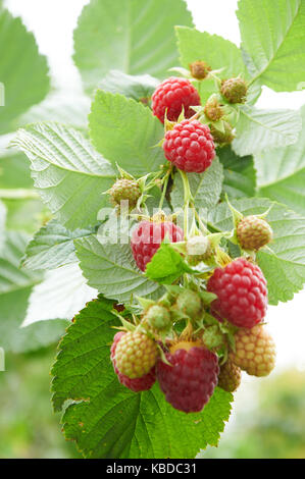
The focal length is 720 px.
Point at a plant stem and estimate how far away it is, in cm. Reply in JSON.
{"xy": [186, 202], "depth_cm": 25.3}
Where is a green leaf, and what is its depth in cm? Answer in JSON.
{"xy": [119, 406], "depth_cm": 26.7}
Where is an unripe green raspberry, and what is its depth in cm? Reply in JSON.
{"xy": [254, 351], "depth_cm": 22.1}
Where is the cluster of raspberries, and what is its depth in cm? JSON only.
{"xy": [226, 282], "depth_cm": 22.1}
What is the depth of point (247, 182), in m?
0.298
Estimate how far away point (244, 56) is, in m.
0.293
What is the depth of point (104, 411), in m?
0.264
